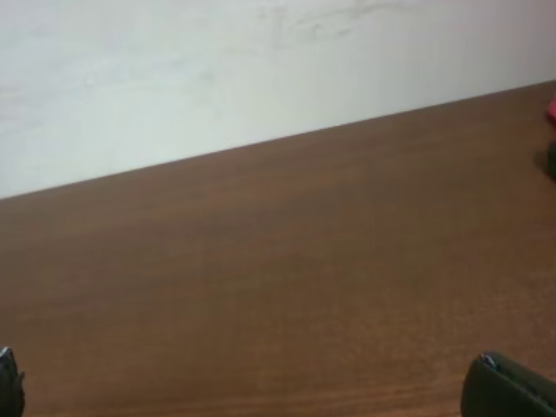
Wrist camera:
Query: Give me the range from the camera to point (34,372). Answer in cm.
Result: 35 cm or so.
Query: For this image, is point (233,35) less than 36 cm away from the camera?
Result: Nope
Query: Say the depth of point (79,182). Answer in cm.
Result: Maybe 64 cm.
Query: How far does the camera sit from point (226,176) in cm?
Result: Maybe 57 cm.
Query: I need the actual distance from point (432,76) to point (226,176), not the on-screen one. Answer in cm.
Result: Roughly 28 cm in a straight line.
